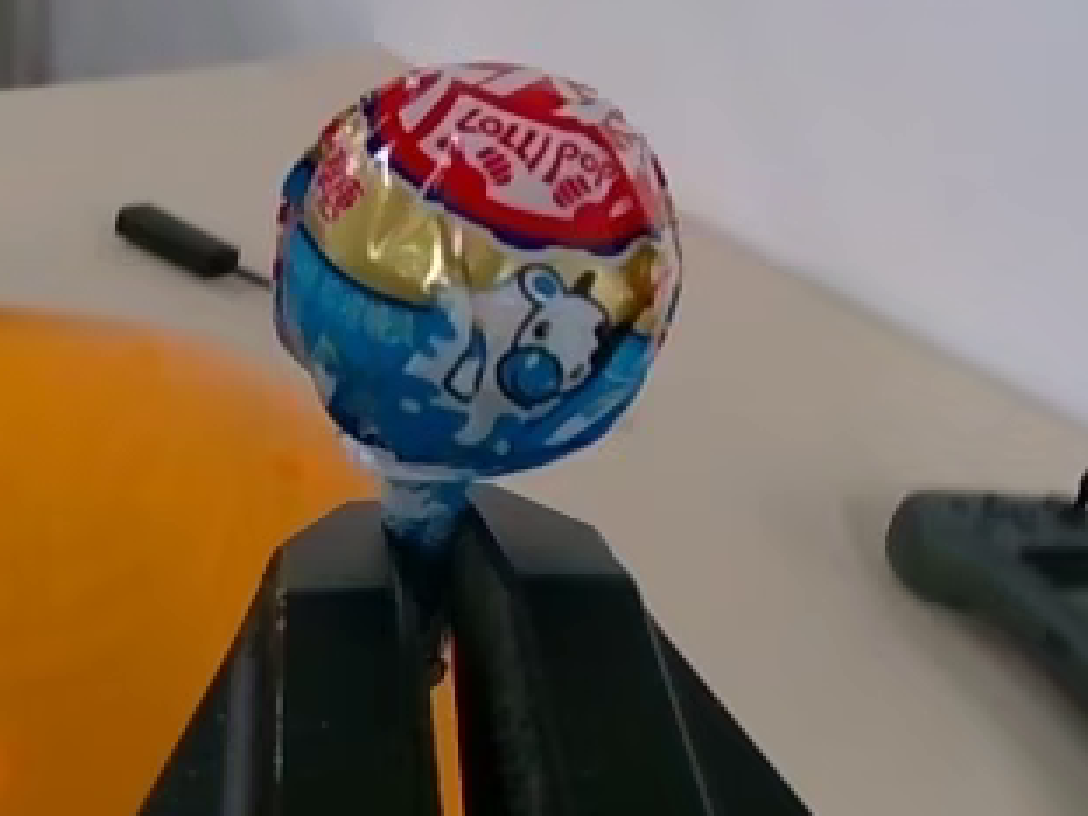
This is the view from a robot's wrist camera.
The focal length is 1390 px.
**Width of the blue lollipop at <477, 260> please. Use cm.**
2.6

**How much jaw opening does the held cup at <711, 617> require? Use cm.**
Not in view

